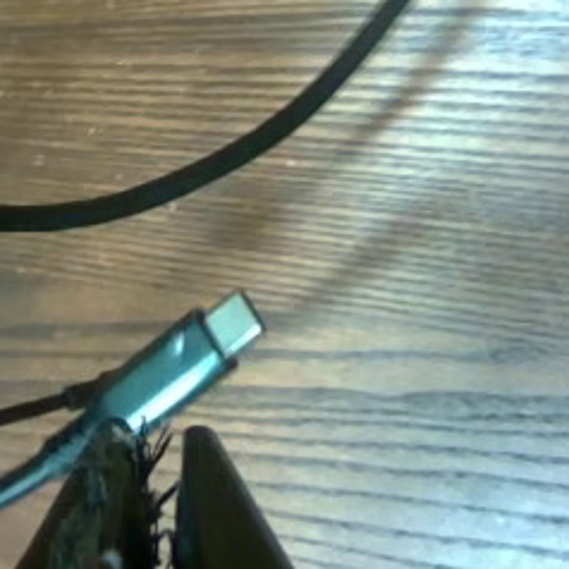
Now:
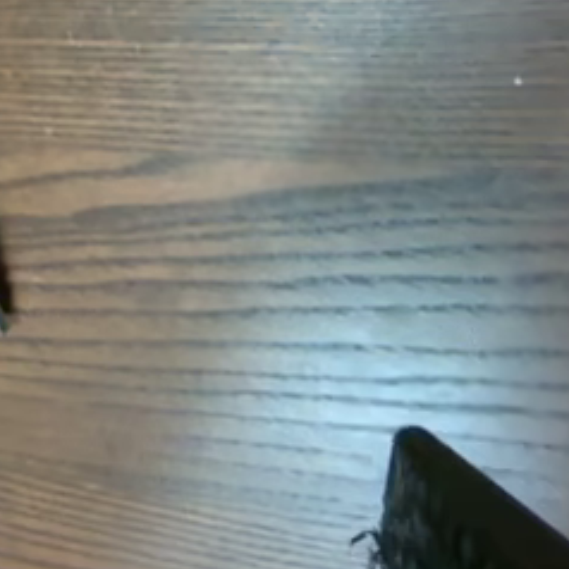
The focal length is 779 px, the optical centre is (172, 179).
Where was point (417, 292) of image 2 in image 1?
out of view
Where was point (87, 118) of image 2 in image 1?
[434, 297]
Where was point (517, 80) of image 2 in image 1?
out of view
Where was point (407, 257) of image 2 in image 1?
out of view
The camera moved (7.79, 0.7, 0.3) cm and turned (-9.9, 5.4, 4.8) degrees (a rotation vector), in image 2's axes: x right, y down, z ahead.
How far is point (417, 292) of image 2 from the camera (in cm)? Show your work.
Match in image 1: out of view, so can't triangulate
Depth by eye ≈ 20.3 cm
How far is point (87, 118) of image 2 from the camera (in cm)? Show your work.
Match in image 1: (434, 297)
Lens distortion: small
With the camera's turn undone = (434, 297) rotated by (9.9, -5.4, -4.8) degrees = (356, 142)
Parallax in x = 356 − 87 = 269 px
Pixels from centre = 356 − 172 = 184 px
Depth = (focal length × move right − pixels from centre × move ahead) / parallax = (779 × 7.79 − 184 × 0.3) / 269 = (6068.41 − 55.2) / 269 = 6013.21 / 269 = 22.4 cm
